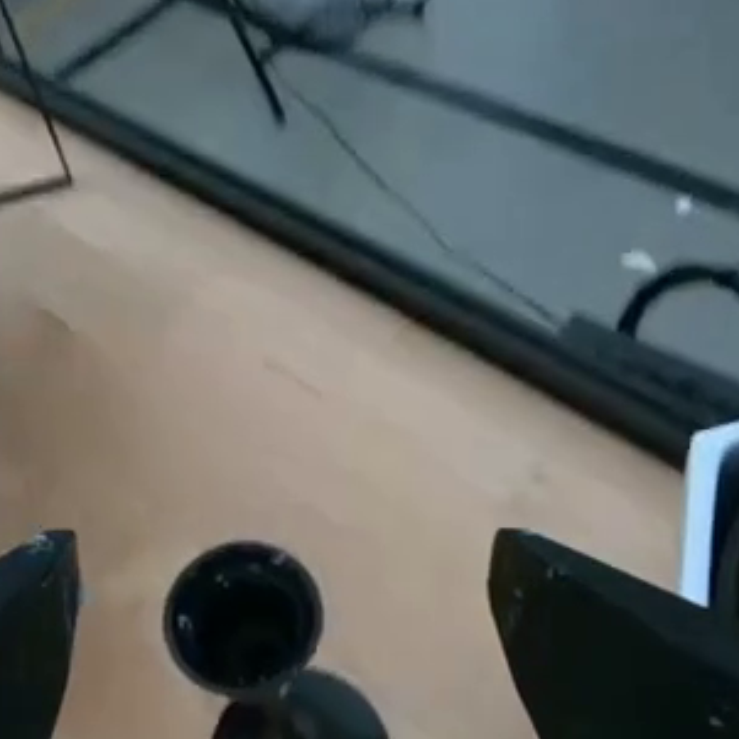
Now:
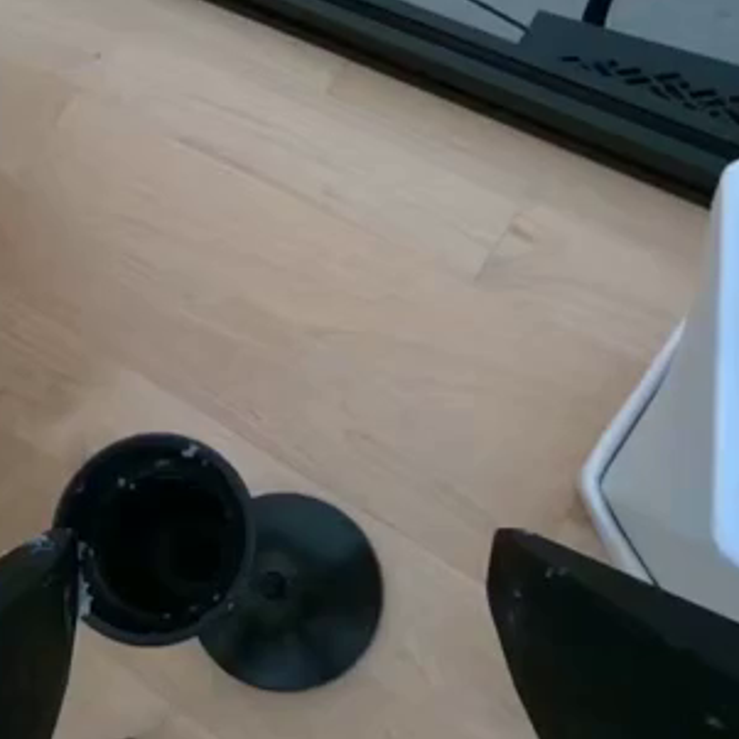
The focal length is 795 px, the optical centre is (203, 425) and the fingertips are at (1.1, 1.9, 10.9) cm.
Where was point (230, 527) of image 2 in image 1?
[295, 641]
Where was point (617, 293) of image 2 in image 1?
[613, 532]
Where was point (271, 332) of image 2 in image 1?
[320, 529]
